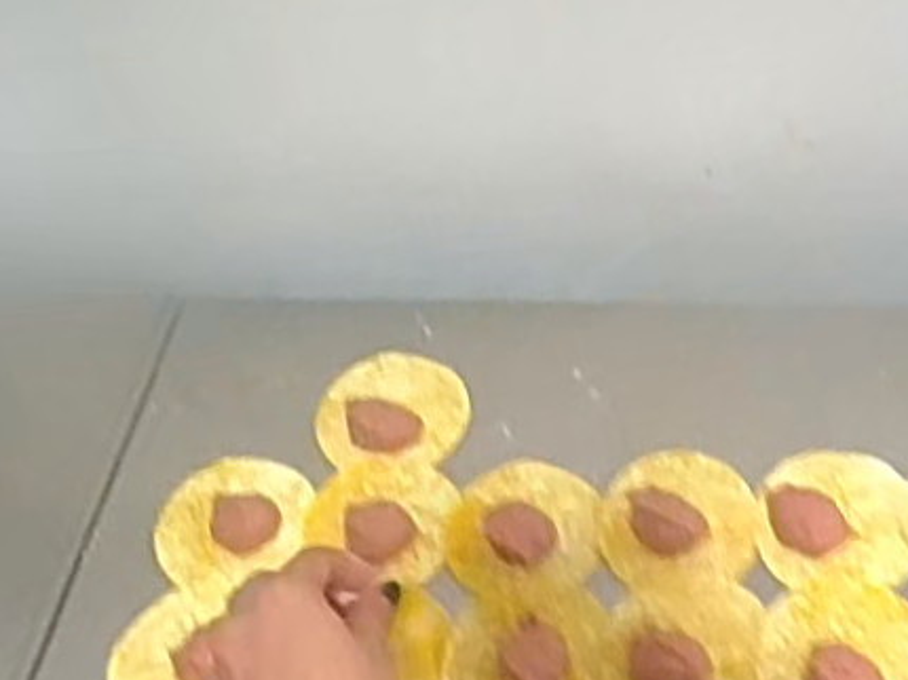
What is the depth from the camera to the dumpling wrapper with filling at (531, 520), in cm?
63.4
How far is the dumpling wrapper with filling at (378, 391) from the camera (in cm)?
68.9
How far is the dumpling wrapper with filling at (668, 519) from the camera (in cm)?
63.0
